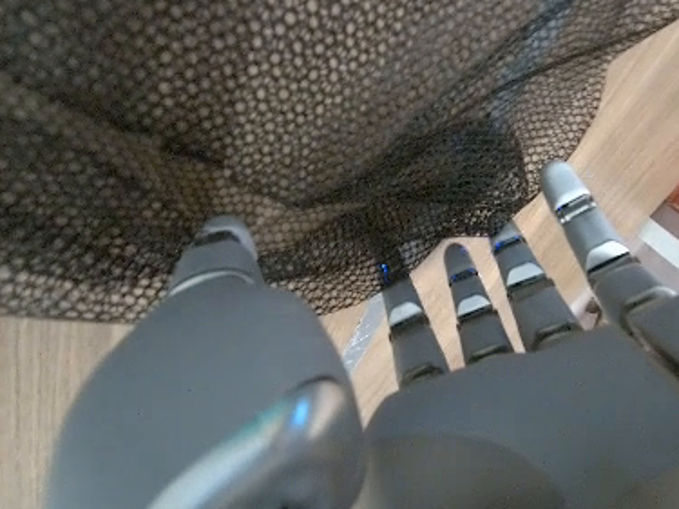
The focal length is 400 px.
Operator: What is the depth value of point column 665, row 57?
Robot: about 199 mm
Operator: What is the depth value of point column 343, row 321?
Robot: about 234 mm
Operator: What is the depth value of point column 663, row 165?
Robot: about 279 mm
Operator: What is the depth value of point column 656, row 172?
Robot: about 282 mm
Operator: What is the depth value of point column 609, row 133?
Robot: about 224 mm
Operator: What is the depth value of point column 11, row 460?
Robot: about 199 mm
